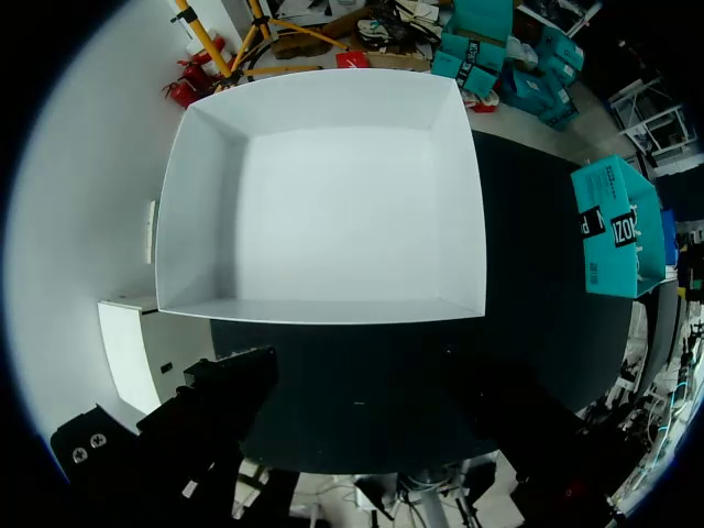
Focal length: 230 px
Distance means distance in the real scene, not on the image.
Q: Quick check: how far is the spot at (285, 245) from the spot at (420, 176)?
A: 24 centimeters
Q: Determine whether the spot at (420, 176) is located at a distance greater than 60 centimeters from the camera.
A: no
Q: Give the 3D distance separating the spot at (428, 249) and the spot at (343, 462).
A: 44 centimeters
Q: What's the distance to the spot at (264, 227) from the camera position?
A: 34 centimeters
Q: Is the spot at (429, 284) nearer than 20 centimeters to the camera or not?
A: no
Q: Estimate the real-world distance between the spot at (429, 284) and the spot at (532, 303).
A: 22 centimeters
